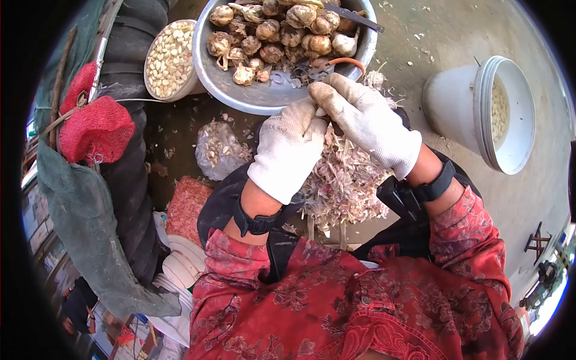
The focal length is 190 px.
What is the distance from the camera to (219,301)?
190 millimetres

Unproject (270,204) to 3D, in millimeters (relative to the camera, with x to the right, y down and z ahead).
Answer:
(-36, 25, 213)

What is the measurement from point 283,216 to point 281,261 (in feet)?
0.441

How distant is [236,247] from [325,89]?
0.225 m

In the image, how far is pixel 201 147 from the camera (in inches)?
26.32

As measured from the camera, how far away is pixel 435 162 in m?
0.169

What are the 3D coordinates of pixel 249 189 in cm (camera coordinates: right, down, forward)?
(-6.3, 0.8, 21.5)

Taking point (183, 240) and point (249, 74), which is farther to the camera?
point (183, 240)

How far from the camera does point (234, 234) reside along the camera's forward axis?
23.2 cm

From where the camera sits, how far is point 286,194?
215 millimetres

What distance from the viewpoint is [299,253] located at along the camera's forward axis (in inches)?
14.78

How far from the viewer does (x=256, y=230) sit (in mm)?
225

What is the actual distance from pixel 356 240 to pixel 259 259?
69.6 centimetres

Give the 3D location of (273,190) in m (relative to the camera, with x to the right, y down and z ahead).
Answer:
(-0.032, 0.008, 0.201)

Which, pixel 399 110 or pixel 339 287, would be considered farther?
pixel 399 110

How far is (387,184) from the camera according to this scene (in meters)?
0.218

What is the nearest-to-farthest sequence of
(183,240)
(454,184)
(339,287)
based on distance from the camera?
(454,184) < (339,287) < (183,240)

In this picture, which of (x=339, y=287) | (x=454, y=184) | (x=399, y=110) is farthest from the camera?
(x=399, y=110)

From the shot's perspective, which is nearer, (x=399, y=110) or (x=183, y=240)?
(x=399, y=110)

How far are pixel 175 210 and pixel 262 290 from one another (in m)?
0.614

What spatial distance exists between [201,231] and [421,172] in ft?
1.137

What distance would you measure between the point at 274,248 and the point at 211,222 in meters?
0.135

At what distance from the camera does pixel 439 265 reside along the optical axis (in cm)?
20.6
